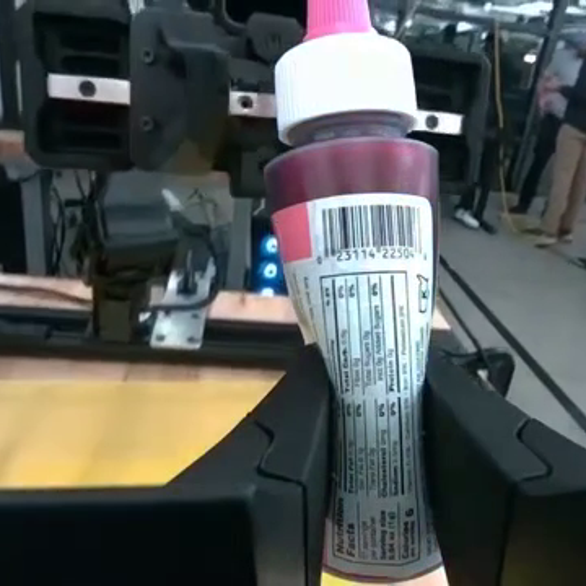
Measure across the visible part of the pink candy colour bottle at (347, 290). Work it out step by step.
Real span: about 2.6 cm
Opposite edges: (289, 291), (434, 290)
Span in pixels = sqrt((434 - 289)^2 + (291 - 290)^2) = 145 px
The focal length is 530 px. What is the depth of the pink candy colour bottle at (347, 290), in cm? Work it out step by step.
Distance = focal length * real span / span in pixels = 530 * 2.6 / 145 = 9.5 cm
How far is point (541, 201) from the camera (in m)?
4.58
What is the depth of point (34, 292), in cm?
62.8
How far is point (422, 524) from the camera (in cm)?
8.9
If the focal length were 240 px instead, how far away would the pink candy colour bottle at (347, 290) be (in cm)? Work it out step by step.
Distance = focal length * real span / span in pixels = 240 * 2.6 / 145 = 4.3 cm
